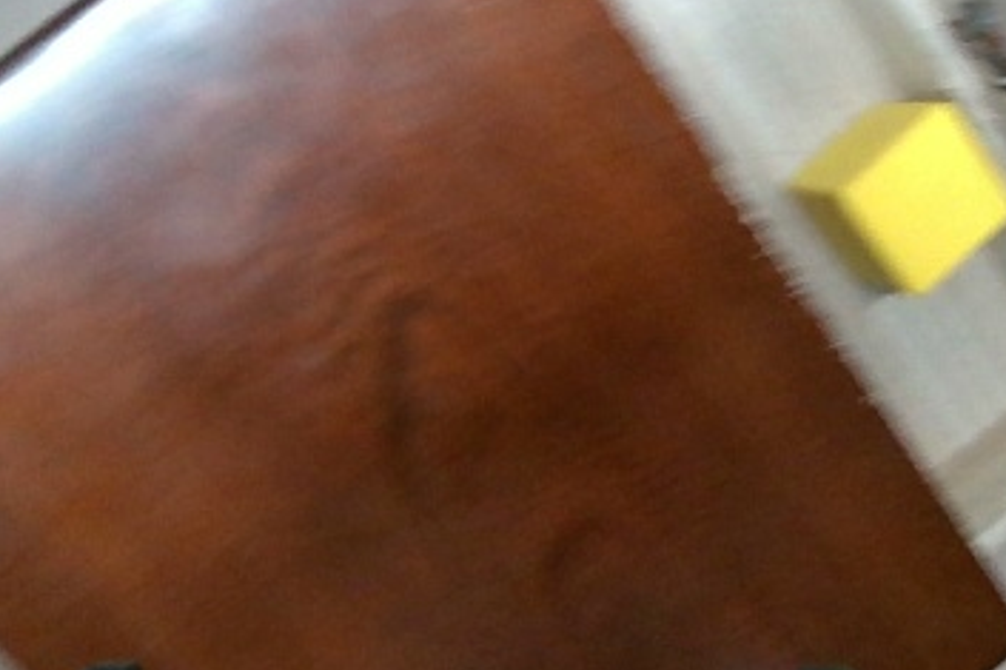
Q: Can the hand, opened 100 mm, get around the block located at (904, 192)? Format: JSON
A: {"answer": true}
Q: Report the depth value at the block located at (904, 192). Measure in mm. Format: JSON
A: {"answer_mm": 385}
